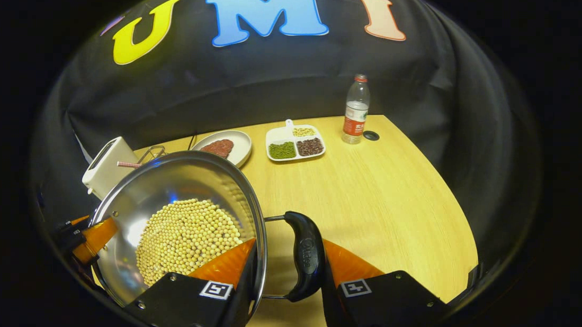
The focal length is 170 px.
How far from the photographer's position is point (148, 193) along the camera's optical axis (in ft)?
0.620

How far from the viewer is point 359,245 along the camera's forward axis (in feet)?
0.843

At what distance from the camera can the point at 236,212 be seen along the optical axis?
183mm

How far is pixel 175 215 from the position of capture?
0.191 metres

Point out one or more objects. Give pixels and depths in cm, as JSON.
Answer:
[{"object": "wooden table", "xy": [393, 204], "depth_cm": 31.3}, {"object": "divided dish", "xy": [295, 143], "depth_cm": 47.9}, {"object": "bottle", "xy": [356, 109], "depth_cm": 40.4}, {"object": "pot", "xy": [176, 188], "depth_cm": 20.5}]

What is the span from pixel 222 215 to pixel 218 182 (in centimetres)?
4.9

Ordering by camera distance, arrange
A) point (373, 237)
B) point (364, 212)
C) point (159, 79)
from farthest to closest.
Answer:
point (159, 79)
point (364, 212)
point (373, 237)

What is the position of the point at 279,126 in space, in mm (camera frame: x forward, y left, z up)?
(585, 38, 147)

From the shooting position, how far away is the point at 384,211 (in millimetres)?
304

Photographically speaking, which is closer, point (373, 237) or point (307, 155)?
point (373, 237)

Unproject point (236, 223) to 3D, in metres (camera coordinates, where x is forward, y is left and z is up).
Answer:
(0.179, 0.062, -0.078)

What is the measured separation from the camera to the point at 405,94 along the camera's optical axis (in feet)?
1.721

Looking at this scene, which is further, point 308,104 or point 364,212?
point 308,104

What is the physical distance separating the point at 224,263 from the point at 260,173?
340mm

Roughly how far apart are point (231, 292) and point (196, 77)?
60.3 cm

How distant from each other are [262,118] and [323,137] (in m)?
0.235

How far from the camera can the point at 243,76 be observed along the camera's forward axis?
460 mm

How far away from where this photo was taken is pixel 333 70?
47.0cm
